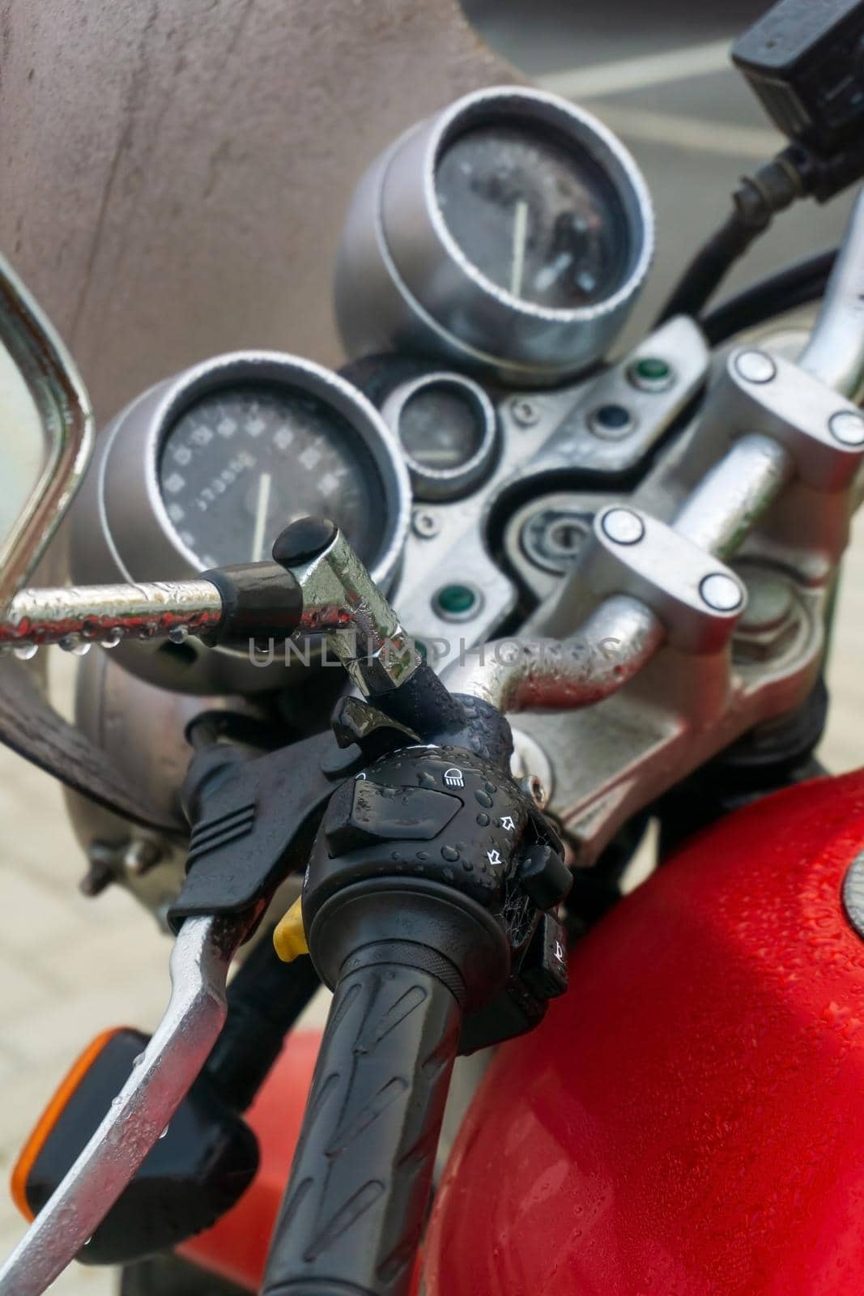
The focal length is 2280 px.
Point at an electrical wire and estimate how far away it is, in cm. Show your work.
Location: (770, 297)
Endpoints: (704, 332), (836, 259)
Apparent size = sqrt((836 - 704)**2 + (332 - 259)**2) = 151 px
Physical size ~ 5.0 cm
Depth = focal length * physical size / apparent size = 2280 * 5.0 / 151 = 75.5 cm
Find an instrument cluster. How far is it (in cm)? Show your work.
Location: (440, 388)
Endpoints: (119, 652), (643, 191)
Apparent size = sqrt((643 - 119)**2 + (652 - 191)**2) = 698 px
Physical size ~ 20.7 cm
Depth = focal length * physical size / apparent size = 2280 * 20.7 / 698 = 67.6 cm
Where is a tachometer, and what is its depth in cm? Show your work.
Location: (498, 240)
Endpoints: (337, 297), (645, 188)
Apparent size = sqrt((645 - 337)**2 + (297 - 188)**2) = 327 px
Physical size ~ 10.1 cm
Depth = focal length * physical size / apparent size = 2280 * 10.1 / 327 = 70.4 cm
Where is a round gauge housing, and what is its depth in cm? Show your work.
Location: (235, 489)
Endpoints: (77, 580), (372, 406)
Apparent size = sqrt((372 - 77)**2 + (580 - 406)**2) = 342 px
Physical size ~ 9.5 cm
Depth = focal length * physical size / apparent size = 2280 * 9.5 / 342 = 63.3 cm
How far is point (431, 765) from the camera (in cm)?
49.9
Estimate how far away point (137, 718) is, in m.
0.654
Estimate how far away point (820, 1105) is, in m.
0.520
